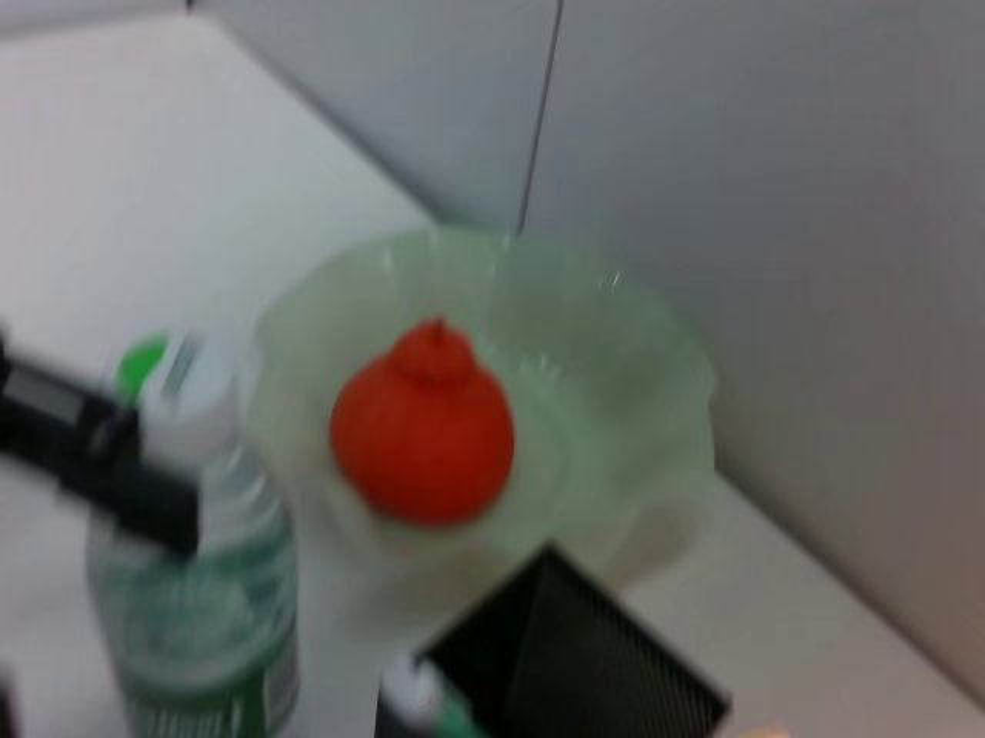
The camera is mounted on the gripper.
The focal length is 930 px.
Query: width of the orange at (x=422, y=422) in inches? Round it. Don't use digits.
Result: Three inches.
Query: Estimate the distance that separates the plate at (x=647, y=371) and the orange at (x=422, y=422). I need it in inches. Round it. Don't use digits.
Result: Five inches.
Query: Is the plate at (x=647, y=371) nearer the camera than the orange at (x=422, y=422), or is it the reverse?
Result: The orange.
